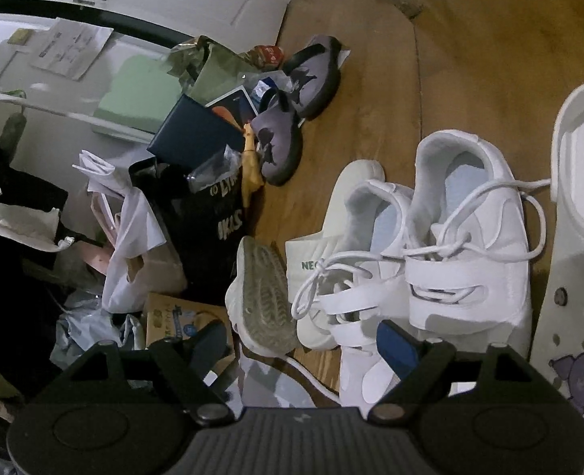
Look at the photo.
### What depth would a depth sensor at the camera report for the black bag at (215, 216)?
The range from the camera to the black bag at (215, 216) is 632mm.

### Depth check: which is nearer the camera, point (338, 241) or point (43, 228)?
Comparing how far point (338, 241) and point (43, 228) are from the camera, the nearer is point (338, 241).

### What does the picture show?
A black gripper is in front of white lace-up shoes on a wooden floor, with more shoes, bags and other clutter nearby.

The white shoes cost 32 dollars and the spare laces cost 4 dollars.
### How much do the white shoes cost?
The white shoes cost 32 dollars.

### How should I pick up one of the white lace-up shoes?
Grip it by the heel or the side of the opening, keeping clear of the loose laces.

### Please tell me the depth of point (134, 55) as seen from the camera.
The depth at point (134, 55) is 920mm.

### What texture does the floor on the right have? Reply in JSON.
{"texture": "wood grain"}

